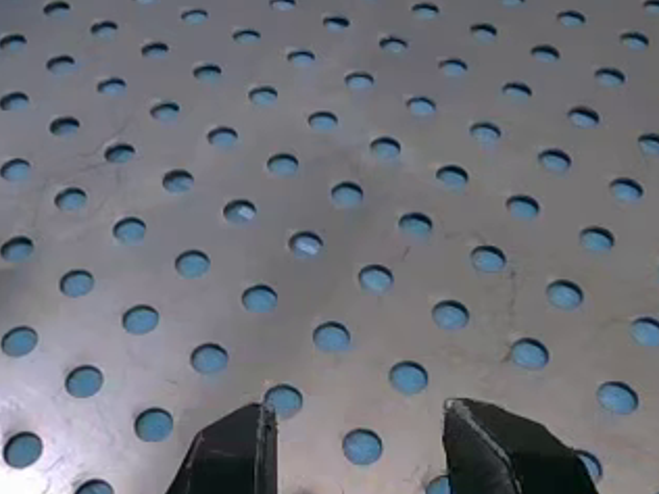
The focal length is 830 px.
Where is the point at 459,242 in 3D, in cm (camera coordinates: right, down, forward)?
(2.7, 0.0, 17.5)

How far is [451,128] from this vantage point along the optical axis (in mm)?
198

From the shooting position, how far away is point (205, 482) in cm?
7.7

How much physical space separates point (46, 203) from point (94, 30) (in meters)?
0.063

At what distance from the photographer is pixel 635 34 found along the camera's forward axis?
22.5 cm

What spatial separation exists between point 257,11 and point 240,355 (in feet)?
0.356

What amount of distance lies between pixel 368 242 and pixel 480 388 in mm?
40

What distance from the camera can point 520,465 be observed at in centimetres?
8.1

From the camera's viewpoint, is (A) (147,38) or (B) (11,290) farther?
(A) (147,38)

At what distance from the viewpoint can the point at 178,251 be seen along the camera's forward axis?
0.170 m

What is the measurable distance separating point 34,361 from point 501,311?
0.091 metres

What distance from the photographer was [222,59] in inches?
8.32

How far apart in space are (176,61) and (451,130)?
0.071m

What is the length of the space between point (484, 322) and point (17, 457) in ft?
0.299

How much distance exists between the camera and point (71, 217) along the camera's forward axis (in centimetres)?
17.5

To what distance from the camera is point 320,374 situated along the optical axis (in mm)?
153

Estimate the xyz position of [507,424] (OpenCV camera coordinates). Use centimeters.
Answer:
(2.0, 2.0, 9.2)

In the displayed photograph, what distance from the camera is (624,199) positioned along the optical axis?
186 mm

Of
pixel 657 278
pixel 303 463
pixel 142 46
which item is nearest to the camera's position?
pixel 303 463

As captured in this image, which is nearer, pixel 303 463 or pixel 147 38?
pixel 303 463

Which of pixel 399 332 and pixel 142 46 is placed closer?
pixel 399 332

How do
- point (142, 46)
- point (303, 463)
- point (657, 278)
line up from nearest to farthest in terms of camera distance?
point (303, 463) → point (657, 278) → point (142, 46)

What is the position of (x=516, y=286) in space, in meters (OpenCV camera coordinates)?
(0.037, 0.008, 0.169)
